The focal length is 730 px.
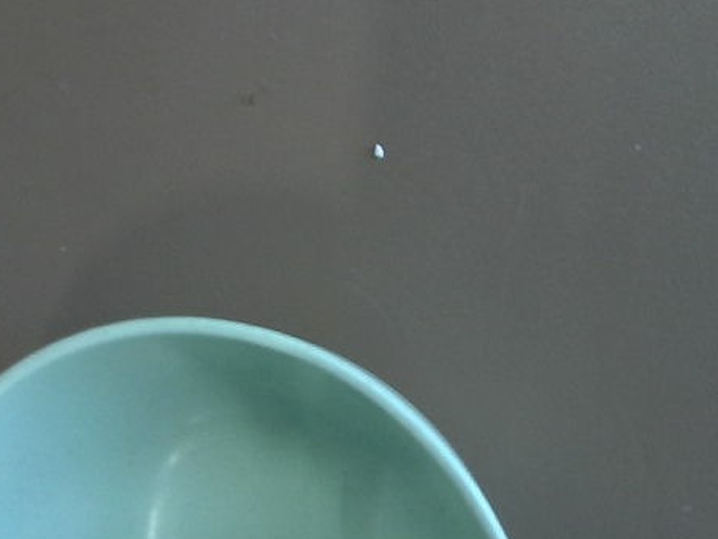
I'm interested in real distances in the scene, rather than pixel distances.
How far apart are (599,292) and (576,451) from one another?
3.9cm

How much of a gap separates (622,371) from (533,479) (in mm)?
34

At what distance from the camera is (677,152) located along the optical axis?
0.560ft

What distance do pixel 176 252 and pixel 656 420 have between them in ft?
0.425

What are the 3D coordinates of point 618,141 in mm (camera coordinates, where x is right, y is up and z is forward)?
(62, 31, 173)

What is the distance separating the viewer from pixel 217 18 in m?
0.192

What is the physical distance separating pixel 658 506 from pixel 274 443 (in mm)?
95

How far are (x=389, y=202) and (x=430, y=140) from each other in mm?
19

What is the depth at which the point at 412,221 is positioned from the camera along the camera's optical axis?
0.603 feet

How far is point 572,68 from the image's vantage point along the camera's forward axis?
175 millimetres

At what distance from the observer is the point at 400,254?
185 mm

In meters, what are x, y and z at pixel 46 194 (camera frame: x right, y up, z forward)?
(-0.086, 0.021, 0.205)

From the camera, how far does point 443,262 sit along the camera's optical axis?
0.599 ft

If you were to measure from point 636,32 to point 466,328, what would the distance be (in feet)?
0.270

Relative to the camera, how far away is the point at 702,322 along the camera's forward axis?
0.171m

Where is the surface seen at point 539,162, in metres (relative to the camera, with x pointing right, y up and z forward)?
(0.044, 0.026, 0.177)

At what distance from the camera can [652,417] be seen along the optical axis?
174 mm

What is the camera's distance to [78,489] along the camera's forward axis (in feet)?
0.597
